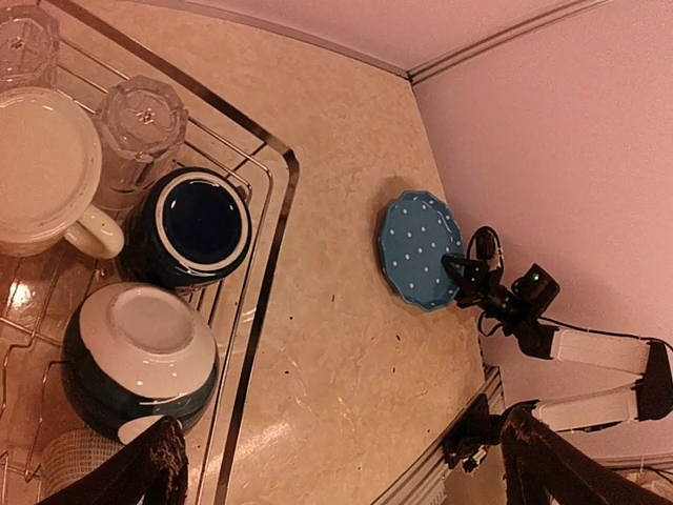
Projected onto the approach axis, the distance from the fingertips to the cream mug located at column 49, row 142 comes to 11.9 cm.
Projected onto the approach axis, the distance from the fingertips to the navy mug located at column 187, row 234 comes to 15.0 cm.
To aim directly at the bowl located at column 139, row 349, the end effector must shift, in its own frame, down.
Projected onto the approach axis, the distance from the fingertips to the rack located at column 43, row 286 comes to 13.9 cm.
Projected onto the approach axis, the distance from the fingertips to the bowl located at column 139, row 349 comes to 7.8 cm.
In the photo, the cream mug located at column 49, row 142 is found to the left of the gripper.
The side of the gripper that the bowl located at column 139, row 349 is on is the left.
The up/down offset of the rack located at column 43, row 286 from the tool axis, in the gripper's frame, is 4.1 cm down.
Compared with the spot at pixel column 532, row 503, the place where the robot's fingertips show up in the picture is higher.
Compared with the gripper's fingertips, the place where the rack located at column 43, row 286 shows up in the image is higher.
